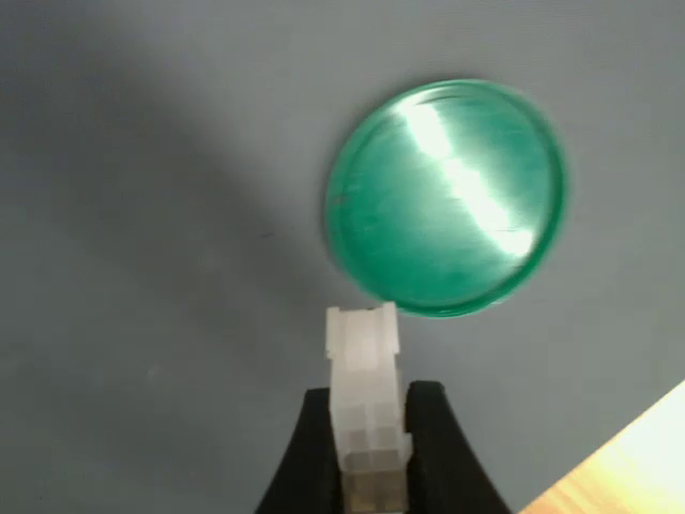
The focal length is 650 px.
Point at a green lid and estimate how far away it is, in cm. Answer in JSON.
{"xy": [445, 192], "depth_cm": 23.4}
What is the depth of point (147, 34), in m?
0.21
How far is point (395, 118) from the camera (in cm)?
22.2
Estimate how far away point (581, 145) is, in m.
0.24
